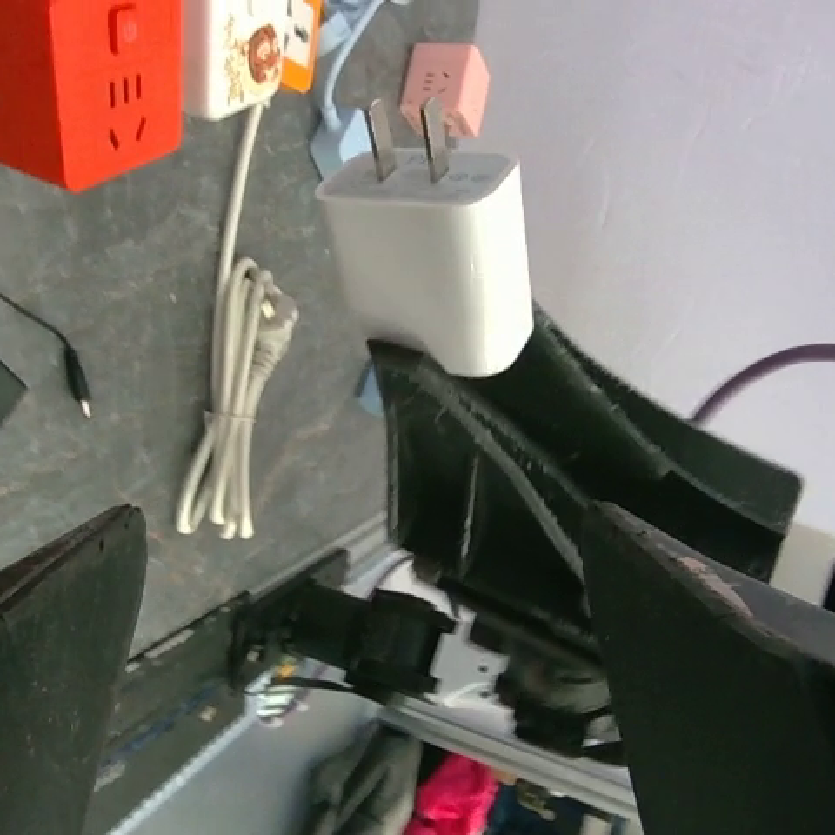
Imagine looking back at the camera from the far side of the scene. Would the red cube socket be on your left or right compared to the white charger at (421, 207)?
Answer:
right
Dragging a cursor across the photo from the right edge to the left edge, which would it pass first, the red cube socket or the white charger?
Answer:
the white charger
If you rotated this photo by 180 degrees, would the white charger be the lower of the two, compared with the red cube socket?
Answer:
no
